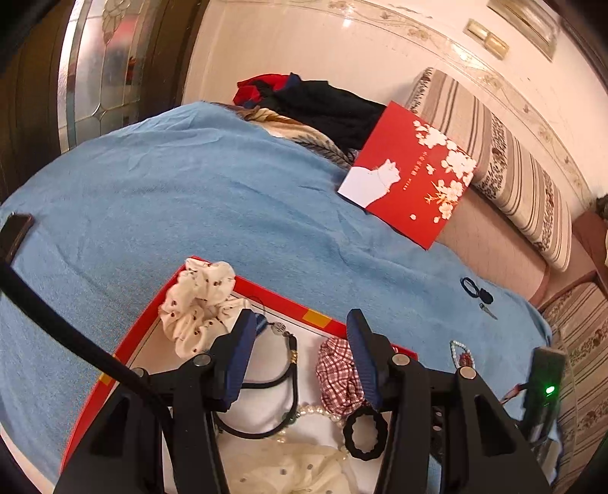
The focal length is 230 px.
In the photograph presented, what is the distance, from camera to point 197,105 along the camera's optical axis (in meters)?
0.455

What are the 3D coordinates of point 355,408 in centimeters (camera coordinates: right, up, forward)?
(4.4, -12.7, 16.0)

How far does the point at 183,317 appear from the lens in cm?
15.9

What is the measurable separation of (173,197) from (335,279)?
245 mm

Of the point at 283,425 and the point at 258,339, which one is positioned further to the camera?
the point at 258,339

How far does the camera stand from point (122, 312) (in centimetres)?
16.0

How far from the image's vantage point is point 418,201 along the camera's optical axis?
0.424m

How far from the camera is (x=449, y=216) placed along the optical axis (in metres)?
0.420

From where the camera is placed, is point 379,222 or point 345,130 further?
point 345,130

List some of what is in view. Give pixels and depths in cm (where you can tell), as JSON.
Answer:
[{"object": "small black key ring", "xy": [475, 291]}, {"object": "black hair tie", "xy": [365, 431]}, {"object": "phone", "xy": [15, 232]}, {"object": "white cat", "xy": [379, 180], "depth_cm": 42.8}, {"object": "plaid scrunchie", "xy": [336, 374], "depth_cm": 17.4}, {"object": "striped cushion", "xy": [513, 167]}]

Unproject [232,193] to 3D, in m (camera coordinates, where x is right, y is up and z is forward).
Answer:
(-0.105, 0.092, 0.330)

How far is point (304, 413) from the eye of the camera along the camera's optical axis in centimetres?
16.3

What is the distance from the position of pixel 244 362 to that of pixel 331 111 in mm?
654

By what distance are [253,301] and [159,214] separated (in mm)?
164

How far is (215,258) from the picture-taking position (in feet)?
0.796

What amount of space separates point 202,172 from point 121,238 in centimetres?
18.3

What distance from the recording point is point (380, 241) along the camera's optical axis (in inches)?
15.67

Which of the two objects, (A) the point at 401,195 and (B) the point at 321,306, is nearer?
(B) the point at 321,306
